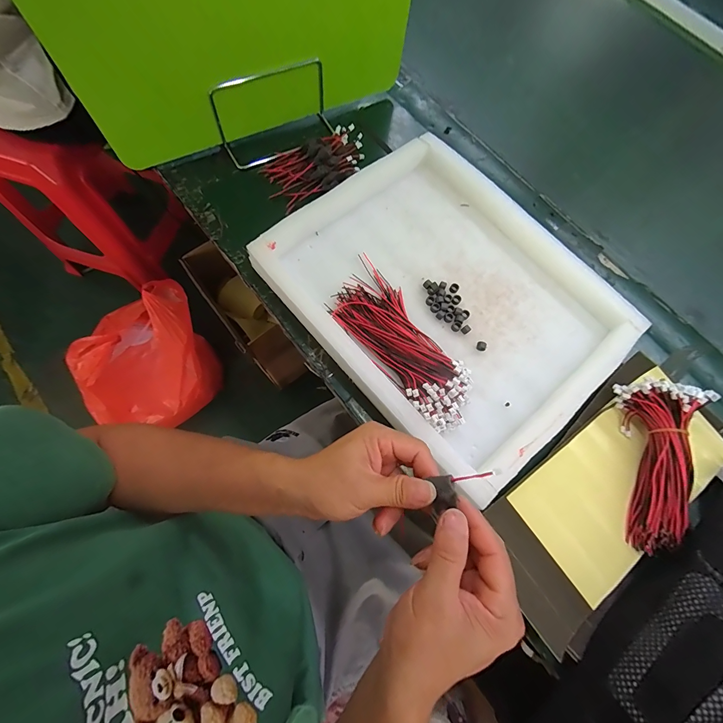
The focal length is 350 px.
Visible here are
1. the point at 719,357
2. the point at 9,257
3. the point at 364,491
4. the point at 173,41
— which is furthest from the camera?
the point at 9,257

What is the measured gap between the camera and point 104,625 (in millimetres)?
204

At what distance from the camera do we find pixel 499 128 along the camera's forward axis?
1.924ft

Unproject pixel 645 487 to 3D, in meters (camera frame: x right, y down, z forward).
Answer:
(0.285, 0.126, 0.351)

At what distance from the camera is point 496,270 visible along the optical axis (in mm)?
423

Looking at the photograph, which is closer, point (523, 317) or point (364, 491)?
point (364, 491)

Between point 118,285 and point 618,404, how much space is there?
162.2cm

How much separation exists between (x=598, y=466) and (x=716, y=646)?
14.9 cm

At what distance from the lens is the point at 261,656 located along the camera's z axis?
0.295m

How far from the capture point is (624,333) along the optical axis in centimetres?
38.1

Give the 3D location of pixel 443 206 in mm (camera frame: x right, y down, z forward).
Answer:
(103, -194, 440)

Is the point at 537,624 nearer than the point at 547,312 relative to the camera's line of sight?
Yes

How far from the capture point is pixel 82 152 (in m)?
0.761

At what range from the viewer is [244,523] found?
0.392 m

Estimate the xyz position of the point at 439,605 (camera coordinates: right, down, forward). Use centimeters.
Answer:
(4.6, 14.6, 21.0)

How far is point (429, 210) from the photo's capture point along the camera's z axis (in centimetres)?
43.6

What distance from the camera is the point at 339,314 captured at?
377mm

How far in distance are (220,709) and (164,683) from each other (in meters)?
0.045

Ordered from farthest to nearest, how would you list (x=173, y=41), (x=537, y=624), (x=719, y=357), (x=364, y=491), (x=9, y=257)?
(x=9, y=257) → (x=719, y=357) → (x=173, y=41) → (x=537, y=624) → (x=364, y=491)

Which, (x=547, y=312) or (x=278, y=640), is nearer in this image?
(x=278, y=640)

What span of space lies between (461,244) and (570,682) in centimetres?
44.7

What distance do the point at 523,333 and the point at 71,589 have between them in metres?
0.434

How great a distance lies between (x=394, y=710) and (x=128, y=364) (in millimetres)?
892
